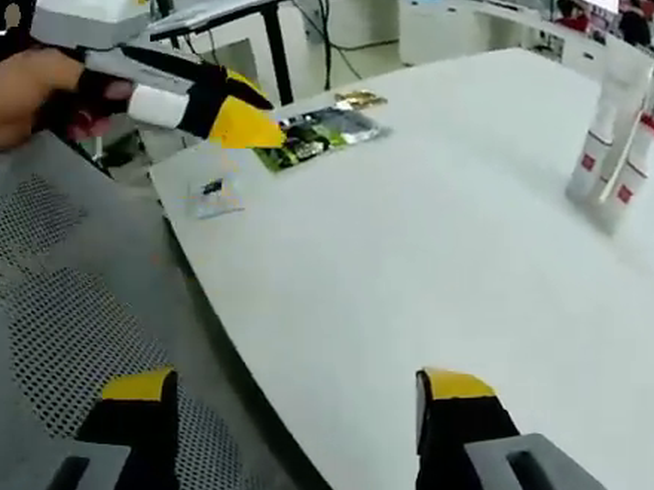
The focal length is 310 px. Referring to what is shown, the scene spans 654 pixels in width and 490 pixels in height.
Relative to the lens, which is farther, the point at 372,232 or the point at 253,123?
the point at 372,232

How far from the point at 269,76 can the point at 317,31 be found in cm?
236.3

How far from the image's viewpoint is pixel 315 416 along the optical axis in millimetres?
169

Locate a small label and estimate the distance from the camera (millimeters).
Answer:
[214, 195], 313 millimeters

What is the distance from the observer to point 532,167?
1.077 feet

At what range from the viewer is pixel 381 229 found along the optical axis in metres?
0.270

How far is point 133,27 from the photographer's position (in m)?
0.136

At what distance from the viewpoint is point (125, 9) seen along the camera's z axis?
0.110m

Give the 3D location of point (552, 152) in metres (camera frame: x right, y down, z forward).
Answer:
(0.329, -0.129, 0.354)

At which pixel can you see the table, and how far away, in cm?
[457, 257], 24.4 cm

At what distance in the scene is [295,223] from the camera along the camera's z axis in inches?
11.01

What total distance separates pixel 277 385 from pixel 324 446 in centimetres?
5.0

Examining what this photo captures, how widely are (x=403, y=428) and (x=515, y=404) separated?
0.078 metres

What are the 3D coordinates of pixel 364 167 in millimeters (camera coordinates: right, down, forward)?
(42, -84, 333)

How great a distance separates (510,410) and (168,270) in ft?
0.951

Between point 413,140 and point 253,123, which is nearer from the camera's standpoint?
point 253,123

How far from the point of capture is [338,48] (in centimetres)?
315.8

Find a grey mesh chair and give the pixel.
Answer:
[11, 333]

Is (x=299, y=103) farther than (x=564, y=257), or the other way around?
(x=299, y=103)

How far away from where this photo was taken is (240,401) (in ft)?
0.582

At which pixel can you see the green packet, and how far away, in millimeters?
(326,132), 379 millimeters
